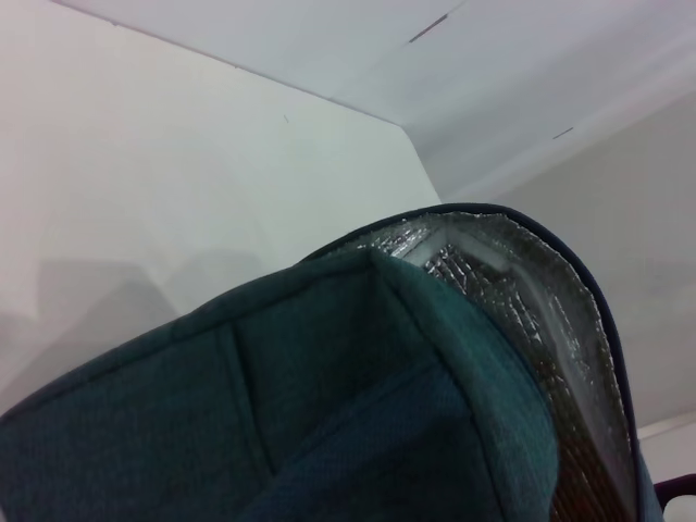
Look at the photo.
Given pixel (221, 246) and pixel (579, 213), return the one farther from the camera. Farther: pixel (579, 213)
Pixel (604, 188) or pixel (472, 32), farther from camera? Pixel (604, 188) is farther.
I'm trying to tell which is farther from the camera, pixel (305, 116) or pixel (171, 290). I think pixel (305, 116).
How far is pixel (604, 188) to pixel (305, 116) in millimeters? Just about 1028 millimetres.
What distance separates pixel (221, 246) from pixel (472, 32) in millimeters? ~387 millimetres
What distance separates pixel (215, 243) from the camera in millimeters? 430 millimetres from the camera.
